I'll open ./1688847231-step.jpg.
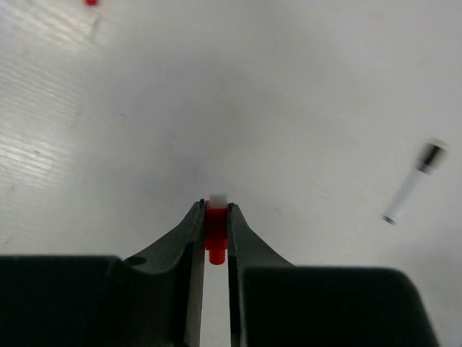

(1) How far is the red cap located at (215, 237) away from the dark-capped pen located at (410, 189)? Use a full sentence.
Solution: As the crow flies, the red cap located at (215, 237) to the dark-capped pen located at (410, 189) is 29.4 cm.
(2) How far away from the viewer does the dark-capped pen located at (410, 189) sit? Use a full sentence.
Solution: The depth of the dark-capped pen located at (410, 189) is 33.6 cm.
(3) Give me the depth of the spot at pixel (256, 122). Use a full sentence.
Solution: The spot at pixel (256, 122) has a depth from the camera of 23.4 cm.
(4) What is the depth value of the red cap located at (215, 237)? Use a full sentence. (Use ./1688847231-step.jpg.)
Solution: The photo places the red cap located at (215, 237) at a depth of 14.6 cm.
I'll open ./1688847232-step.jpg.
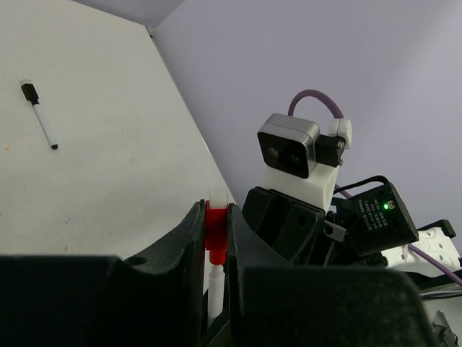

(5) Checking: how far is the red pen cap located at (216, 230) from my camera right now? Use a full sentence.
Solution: In camera coordinates, the red pen cap located at (216, 230) has a depth of 14.1 cm.
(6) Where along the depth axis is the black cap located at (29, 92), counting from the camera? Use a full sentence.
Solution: In this image, the depth of the black cap located at (29, 92) is roughly 41.6 cm.
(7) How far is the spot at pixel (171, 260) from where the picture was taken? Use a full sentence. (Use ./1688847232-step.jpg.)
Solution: Measured from the camera, the spot at pixel (171, 260) is 7.5 cm away.
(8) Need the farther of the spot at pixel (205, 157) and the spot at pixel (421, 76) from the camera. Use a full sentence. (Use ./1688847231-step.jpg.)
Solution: Out of the spot at pixel (205, 157) and the spot at pixel (421, 76), the one further from the camera is the spot at pixel (421, 76).
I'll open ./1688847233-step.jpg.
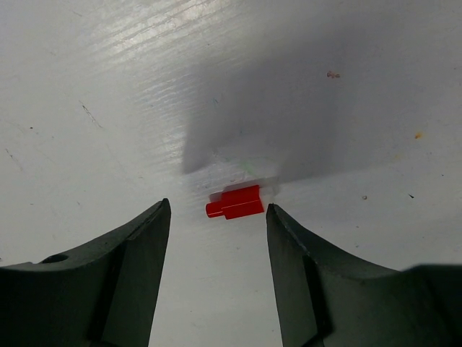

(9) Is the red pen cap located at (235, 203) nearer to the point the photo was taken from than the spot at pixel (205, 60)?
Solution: nope
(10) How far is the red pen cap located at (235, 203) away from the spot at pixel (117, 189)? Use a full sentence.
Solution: A string stretched from the red pen cap located at (235, 203) to the spot at pixel (117, 189) would measure 7.6 cm.
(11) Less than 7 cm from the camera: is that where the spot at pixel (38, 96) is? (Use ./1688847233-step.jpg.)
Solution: nope
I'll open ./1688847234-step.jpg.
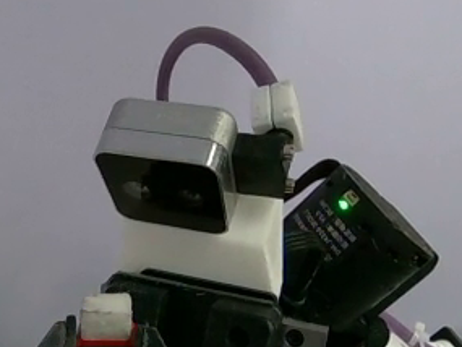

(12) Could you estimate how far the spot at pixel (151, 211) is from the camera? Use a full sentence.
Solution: Looking through the camera, the spot at pixel (151, 211) is about 21.6 cm away.
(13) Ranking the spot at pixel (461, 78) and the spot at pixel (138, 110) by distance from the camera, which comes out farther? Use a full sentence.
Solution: From the camera's viewpoint, the farther of the spot at pixel (461, 78) and the spot at pixel (138, 110) is the spot at pixel (461, 78).
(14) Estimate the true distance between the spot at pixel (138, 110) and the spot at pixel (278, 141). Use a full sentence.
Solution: The vector from the spot at pixel (138, 110) to the spot at pixel (278, 141) has a length of 4.4 cm.
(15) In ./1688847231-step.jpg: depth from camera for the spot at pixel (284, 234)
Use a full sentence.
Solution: The spot at pixel (284, 234) appears at a camera distance of 28.8 cm.
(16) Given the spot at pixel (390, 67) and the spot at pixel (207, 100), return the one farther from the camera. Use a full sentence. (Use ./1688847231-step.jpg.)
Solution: Seen from the camera, of the spot at pixel (390, 67) and the spot at pixel (207, 100) the further one is the spot at pixel (390, 67).
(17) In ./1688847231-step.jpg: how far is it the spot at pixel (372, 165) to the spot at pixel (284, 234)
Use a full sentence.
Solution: Going straight from the spot at pixel (372, 165) to the spot at pixel (284, 234) covers 11.9 cm.
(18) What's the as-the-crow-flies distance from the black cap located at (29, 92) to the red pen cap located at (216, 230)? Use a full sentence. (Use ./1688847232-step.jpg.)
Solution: The straight-line distance between the black cap located at (29, 92) and the red pen cap located at (216, 230) is 42.8 cm.
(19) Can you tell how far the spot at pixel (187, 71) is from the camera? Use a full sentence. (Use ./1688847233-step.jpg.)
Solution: Looking through the camera, the spot at pixel (187, 71) is about 13.6 cm away.
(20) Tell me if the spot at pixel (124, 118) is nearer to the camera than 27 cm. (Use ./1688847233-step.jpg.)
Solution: yep
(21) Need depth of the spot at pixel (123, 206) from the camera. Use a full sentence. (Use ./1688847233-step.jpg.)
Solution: Looking through the camera, the spot at pixel (123, 206) is about 18.6 cm away.
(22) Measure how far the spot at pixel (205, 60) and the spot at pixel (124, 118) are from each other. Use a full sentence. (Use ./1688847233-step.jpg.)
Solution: The estimated distance from the spot at pixel (124, 118) to the spot at pixel (205, 60) is 5.5 cm.
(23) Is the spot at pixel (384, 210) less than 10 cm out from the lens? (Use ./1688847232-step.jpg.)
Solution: nope
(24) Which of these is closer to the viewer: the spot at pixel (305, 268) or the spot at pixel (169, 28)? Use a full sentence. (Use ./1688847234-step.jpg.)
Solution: Between the spot at pixel (305, 268) and the spot at pixel (169, 28), the lens is nearest to the spot at pixel (305, 268).
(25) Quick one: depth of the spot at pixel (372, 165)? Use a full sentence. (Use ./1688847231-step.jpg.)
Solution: Measured from the camera, the spot at pixel (372, 165) is 29.9 cm away.
